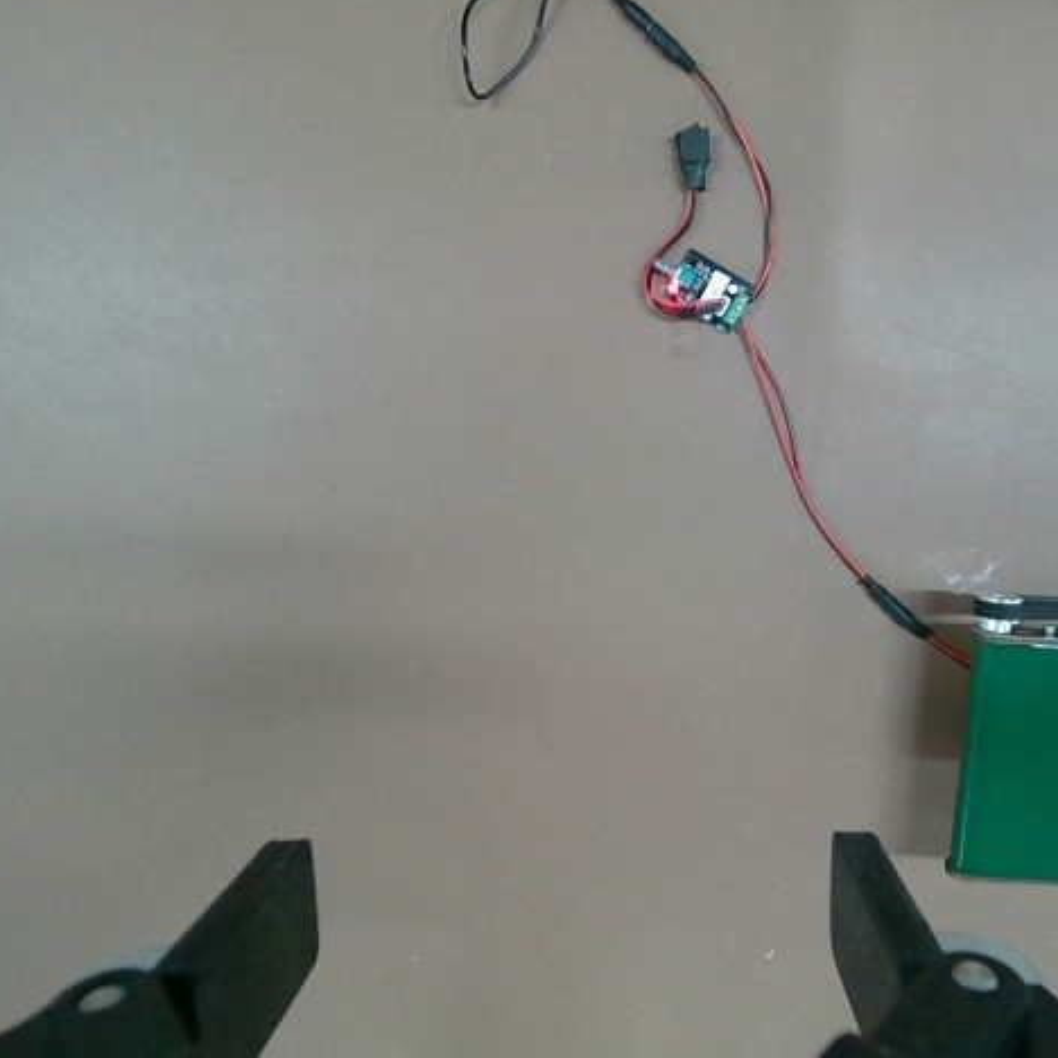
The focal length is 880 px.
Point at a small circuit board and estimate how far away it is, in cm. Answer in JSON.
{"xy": [699, 279], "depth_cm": 55.7}
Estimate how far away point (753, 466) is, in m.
0.58
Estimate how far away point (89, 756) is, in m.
0.60
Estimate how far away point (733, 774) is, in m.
0.61
